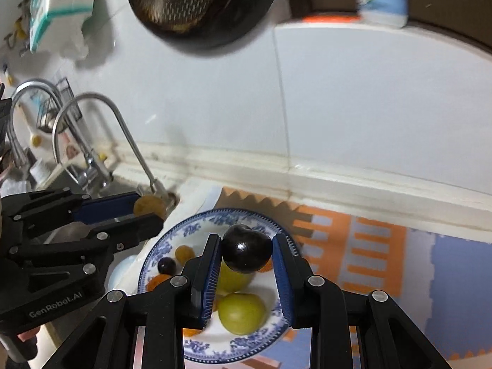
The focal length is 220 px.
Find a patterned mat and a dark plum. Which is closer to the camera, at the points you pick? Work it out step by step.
Patterned mat: pixel (402, 274), depth ≈ 19.9 cm
Dark plum: pixel (247, 248), depth ≈ 11.5 cm
Compare the depths: 11.5 < 19.9
Answer: dark plum
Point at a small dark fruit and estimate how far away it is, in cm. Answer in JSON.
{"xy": [166, 265], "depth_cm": 25.6}
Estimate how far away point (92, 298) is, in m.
0.076
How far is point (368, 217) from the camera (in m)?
0.272
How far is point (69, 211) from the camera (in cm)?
12.6
